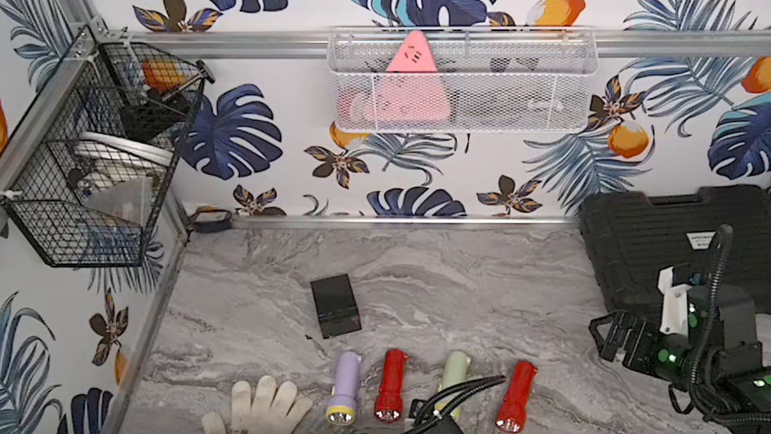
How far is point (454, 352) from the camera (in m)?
1.027
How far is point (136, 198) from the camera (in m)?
0.824
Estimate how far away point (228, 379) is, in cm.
101.8
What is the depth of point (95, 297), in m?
0.999
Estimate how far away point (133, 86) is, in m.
1.018
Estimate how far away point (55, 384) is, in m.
0.879
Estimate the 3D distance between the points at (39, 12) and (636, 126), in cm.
95.2
